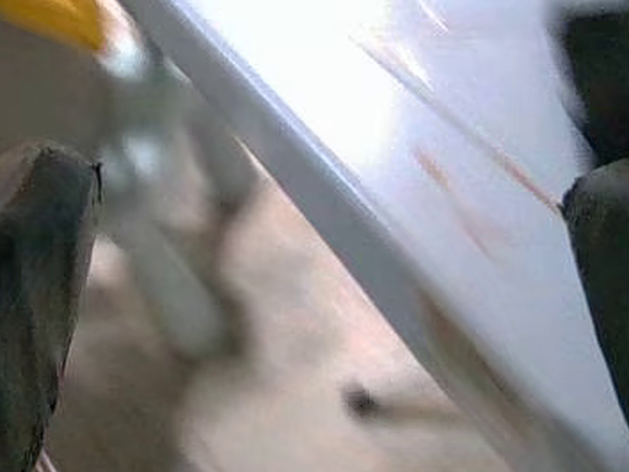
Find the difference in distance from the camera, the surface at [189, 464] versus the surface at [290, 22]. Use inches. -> 27.0 in
